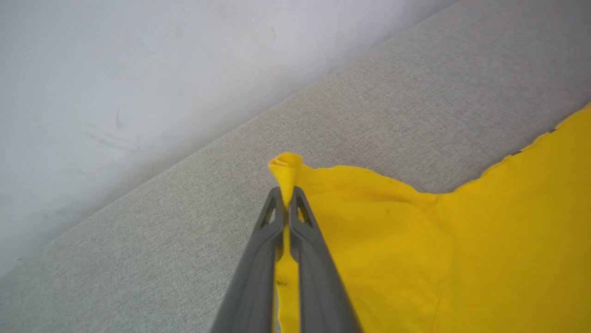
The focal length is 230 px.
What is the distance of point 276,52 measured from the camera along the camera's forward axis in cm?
33.7

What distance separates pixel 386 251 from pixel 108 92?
13.25 inches

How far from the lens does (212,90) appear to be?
1.096 ft

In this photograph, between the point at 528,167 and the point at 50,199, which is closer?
the point at 528,167

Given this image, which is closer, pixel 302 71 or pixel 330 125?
pixel 330 125

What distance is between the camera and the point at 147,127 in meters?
0.326

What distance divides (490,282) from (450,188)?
7.1 cm

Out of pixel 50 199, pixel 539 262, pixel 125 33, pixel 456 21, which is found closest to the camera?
pixel 539 262

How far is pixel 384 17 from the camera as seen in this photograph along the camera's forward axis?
39.5 cm

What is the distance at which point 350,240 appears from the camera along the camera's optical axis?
6.01 inches

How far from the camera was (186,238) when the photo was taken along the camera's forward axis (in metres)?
0.189

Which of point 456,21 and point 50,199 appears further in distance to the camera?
point 50,199

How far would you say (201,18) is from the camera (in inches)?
9.79

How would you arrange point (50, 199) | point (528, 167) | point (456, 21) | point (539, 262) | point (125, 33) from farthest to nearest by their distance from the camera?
point (50, 199) > point (456, 21) > point (125, 33) > point (528, 167) > point (539, 262)

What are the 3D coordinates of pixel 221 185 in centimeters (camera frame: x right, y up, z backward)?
(-6.7, -0.7, -20.7)

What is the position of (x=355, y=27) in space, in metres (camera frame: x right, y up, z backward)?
(0.103, 0.255, -0.380)

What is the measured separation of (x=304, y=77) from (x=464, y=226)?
1.141ft

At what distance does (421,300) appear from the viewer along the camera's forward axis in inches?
5.46

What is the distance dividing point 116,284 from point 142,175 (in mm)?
257

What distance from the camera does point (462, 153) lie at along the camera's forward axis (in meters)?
0.190

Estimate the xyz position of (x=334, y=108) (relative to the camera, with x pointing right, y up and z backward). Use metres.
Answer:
(0.040, 0.070, -0.230)

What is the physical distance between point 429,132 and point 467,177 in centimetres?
5.0

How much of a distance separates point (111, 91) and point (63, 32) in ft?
0.241
